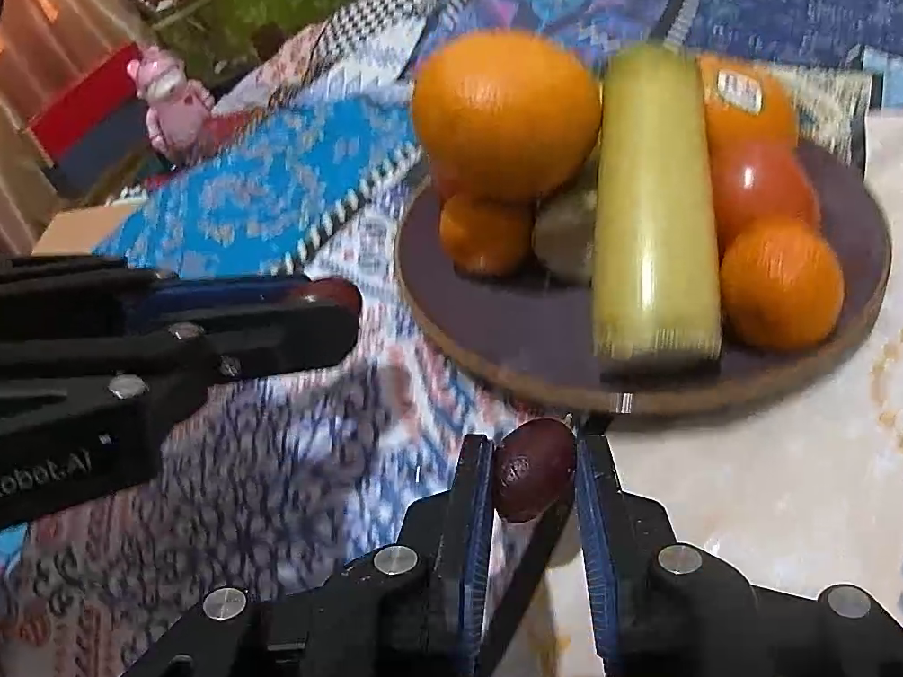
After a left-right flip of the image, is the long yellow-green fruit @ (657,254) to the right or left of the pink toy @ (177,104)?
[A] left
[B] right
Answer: [A]
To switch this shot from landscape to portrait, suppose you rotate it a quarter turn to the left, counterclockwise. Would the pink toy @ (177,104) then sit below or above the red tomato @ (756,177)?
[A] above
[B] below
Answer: [B]
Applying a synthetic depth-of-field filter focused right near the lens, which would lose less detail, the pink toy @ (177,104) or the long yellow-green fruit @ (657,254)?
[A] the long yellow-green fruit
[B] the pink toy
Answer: [A]
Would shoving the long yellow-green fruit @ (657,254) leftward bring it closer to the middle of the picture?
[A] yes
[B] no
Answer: [A]
